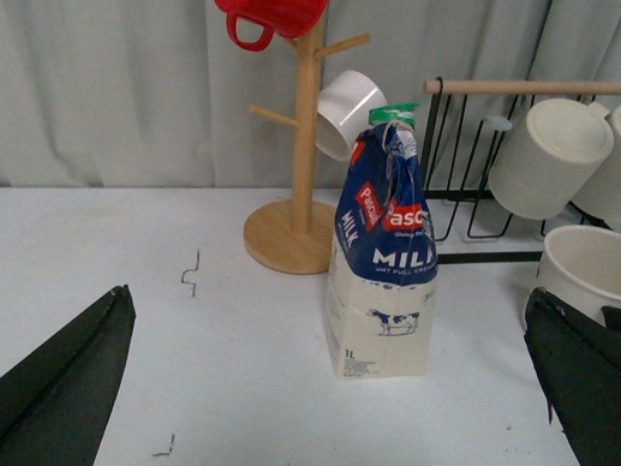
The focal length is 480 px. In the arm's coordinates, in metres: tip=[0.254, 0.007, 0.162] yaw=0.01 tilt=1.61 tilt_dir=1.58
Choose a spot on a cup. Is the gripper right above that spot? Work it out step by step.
Cup: at (602, 273)
Spot straight below the gripper: below the picture
Offset right in the picture ~ 0.290 m
Offset up in the picture ~ 0.259 m
Picture right, in the arm's axes = (cos(yaw), sin(yaw)) = (cos(0.01), sin(0.01)) = (1.000, 0.010)
Picture up, in the arm's axes = (-sin(yaw), cos(yaw)) = (-0.010, 1.000)
Move = offset right * picture right + offset up * picture up = 0.290 * (1.000, 0.010) + 0.259 * (-0.010, 1.000) = (0.287, 0.262) m
Goal = tip + move = (0.254, 0.007) + (0.287, 0.262) = (0.541, 0.269) m
Distance to move = sqrt(0.287**2 + 0.262**2) = 0.389 m
Lined up (within 0.02 m)? 0.389 >= 0.02, so no
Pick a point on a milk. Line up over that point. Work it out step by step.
Milk: at (384, 243)
Spot straight below the gripper: below the picture
Offset right in the picture ~ 0.065 m
Offset up in the picture ~ 0.177 m
Picture right, in the arm's axes = (cos(yaw), sin(yaw)) = (cos(0.01), sin(0.01)) = (1.000, 0.010)
Picture up, in the arm's axes = (-sin(yaw), cos(yaw)) = (-0.010, 1.000)
Move = offset right * picture right + offset up * picture up = 0.065 * (1.000, 0.010) + 0.177 * (-0.010, 1.000) = (0.063, 0.178) m
Goal = tip + move = (0.254, 0.007) + (0.063, 0.178) = (0.317, 0.185) m
Distance to move = sqrt(0.063**2 + 0.178**2) = 0.189 m
Lined up before moving (within 0.02 m)? 0.189 >= 0.02, so no
